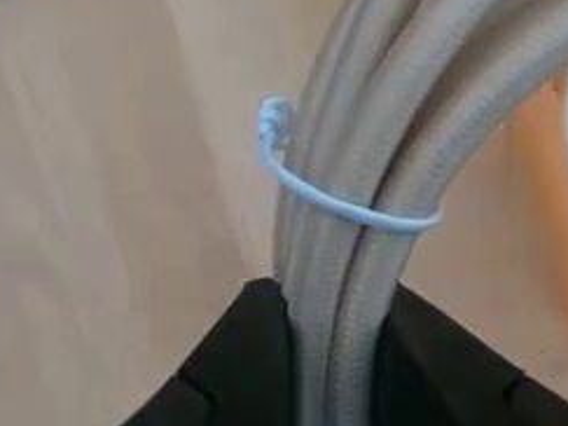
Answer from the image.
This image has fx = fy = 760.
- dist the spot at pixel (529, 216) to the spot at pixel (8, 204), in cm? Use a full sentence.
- The estimated distance from the spot at pixel (8, 204) to the spot at pixel (529, 216) is 20.9 cm.
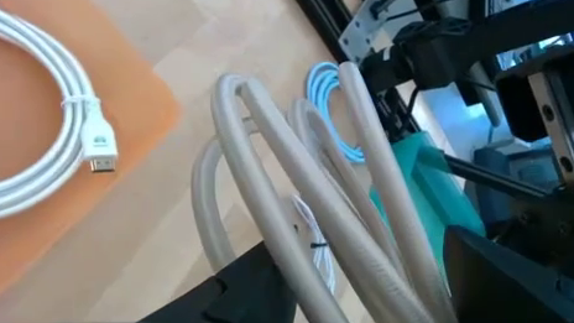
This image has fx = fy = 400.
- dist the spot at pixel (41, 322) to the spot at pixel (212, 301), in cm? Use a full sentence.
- The estimated distance from the spot at pixel (212, 301) to the spot at pixel (41, 322) is 27.2 cm.
